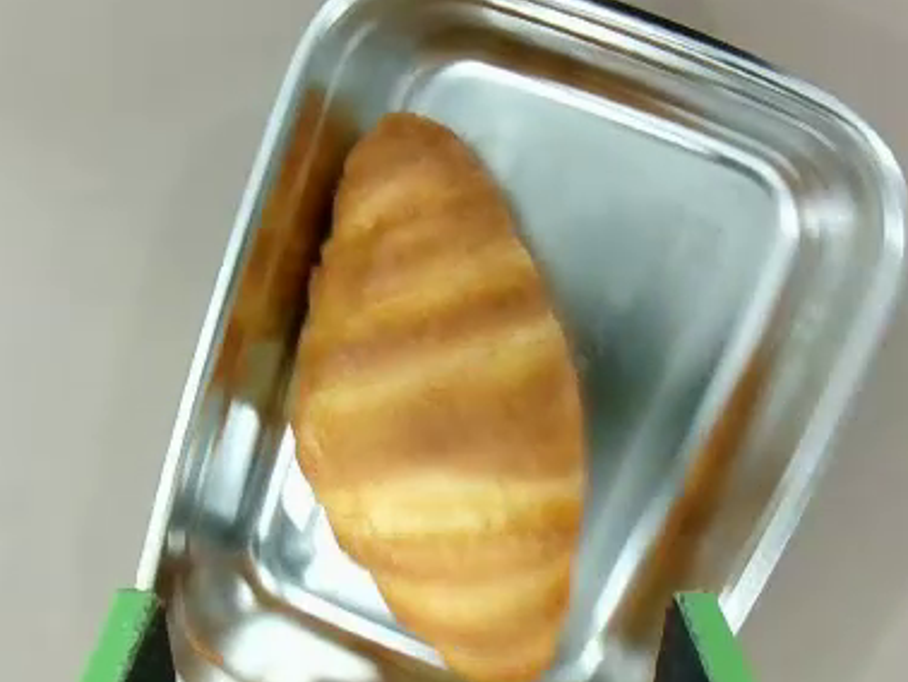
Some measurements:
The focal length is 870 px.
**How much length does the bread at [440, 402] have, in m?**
0.126 meters.

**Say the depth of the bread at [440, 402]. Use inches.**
7.2 inches.

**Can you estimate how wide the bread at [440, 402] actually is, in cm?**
6.8 centimeters.

